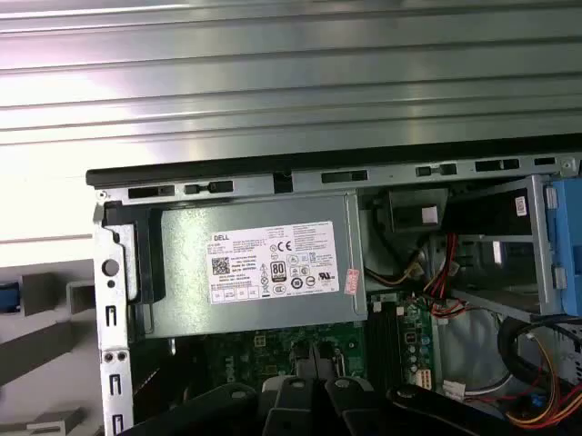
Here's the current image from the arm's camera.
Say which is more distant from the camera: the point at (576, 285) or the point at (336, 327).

The point at (336, 327), by depth.

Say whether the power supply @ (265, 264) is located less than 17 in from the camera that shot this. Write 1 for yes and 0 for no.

1

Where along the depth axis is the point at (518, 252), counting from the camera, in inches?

It's about 14.3 in away.

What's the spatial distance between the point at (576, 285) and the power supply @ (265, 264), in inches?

7.2 in

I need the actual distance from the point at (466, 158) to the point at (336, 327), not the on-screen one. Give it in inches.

That's roughly 8.3 in.

